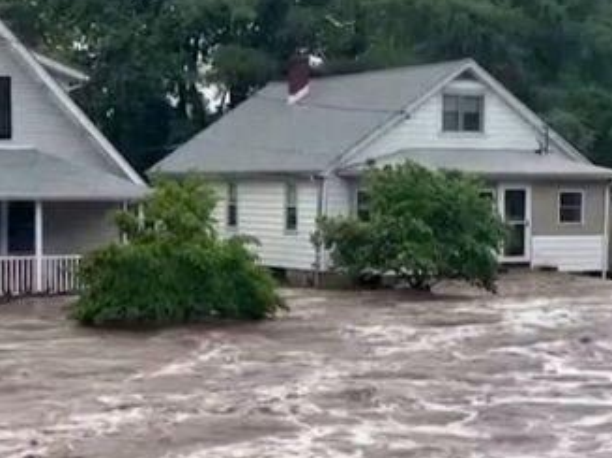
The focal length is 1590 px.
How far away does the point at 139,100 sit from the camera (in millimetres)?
51764

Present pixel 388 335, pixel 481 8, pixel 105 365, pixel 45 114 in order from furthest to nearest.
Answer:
pixel 481 8, pixel 45 114, pixel 388 335, pixel 105 365

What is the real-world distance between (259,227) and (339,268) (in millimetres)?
5152

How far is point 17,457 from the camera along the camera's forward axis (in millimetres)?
14169

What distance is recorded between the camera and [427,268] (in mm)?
32257

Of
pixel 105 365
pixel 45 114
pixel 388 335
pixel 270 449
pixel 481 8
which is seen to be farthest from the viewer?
pixel 481 8

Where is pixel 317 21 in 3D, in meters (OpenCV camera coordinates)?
(0.37, -6.72, 51.88)

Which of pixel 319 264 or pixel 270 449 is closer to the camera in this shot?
pixel 270 449

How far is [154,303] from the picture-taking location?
2646 cm

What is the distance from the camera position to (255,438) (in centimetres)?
1516

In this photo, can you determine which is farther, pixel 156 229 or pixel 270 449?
pixel 156 229

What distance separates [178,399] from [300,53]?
3118 centimetres

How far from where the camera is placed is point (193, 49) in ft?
176

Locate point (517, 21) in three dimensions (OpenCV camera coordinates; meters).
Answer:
(6.00, -5.89, 45.31)

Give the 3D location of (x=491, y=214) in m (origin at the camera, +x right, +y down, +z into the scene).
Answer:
(3.77, -0.30, 32.33)

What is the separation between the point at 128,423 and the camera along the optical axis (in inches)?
632

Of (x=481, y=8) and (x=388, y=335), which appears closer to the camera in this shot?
(x=388, y=335)

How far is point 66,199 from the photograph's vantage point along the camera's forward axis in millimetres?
29697

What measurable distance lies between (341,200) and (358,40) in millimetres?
18089

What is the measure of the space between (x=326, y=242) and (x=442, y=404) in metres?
16.0

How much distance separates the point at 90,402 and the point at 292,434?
122 inches

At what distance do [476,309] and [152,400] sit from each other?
41.9ft

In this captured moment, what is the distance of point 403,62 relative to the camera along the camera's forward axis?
158ft
